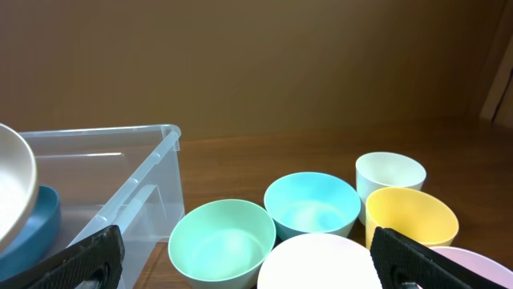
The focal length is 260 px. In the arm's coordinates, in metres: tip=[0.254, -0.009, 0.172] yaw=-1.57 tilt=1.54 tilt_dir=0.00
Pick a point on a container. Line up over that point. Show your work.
Container: at (152, 173)
Where the gripper would land: below the picture
Error right in the picture ≈ -0.112 m
Error up in the picture ≈ 0.157 m
Picture right, in the arm's axes = (cos(yaw), sin(yaw)) = (cos(-1.57), sin(-1.57)) = (0.001, -1.000)
Picture up, in the arm's axes = (-sin(yaw), cos(yaw)) = (1.000, 0.001)
Move = error right × picture right + error up × picture up = -0.112 × (0.001, -1.000) + 0.157 × (1.000, 0.001) = (0.157, 0.112) m
Target = tip + move = (0.254, -0.009) + (0.157, 0.112) = (0.411, 0.103) m
Distance to move = √(0.157² + 0.112²) = 0.193 m
Lined up to begin with (within 0.02 m)? 0.193 ≥ 0.02, so no
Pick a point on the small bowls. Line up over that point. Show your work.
Small bowls: at (256, 270)
Where the gripper would land: below the picture
Error right in the picture ≈ -0.010 m
Error up in the picture ≈ 0.098 m
Picture right, in the arm's axes = (cos(yaw), sin(yaw)) = (cos(-1.57), sin(-1.57)) = (0.001, -1.000)
Picture up, in the arm's axes = (-sin(yaw), cos(yaw)) = (1.000, 0.001)
Move = error right × picture right + error up × picture up = -0.010 × (0.001, -1.000) + 0.098 × (1.000, 0.001) = (0.098, 0.010) m
Target = tip + move = (0.254, -0.009) + (0.098, 0.010) = (0.352, 0.001) m
Distance to move = √(0.098² + 0.010²) = 0.099 m
Lined up to begin with (within 0.02 m)? 0.099 ≥ 0.02, so no
